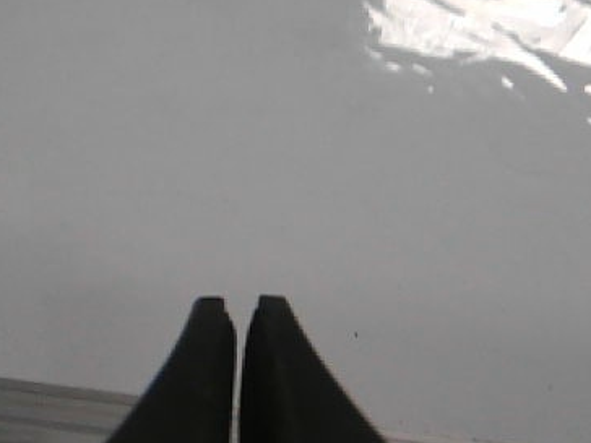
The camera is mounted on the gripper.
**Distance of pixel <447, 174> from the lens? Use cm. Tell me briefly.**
23.5 cm or so.

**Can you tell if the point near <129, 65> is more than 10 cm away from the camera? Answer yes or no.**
Yes

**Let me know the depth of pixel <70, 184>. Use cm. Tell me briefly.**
Depth: 23.0 cm.

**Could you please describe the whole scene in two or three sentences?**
A plain, pale grey surface fills most of the view, with a few tiny dark specks on it and a bright, shiny patch at the top right. Two dark gripper fingers reach in from the bottom edge, close together. A striped grey edge or strip is visible at the bottom left.

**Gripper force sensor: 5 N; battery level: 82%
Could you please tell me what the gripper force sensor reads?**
5 N

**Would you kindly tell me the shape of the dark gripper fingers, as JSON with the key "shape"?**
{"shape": "tapered, narrowing towards the tips"}

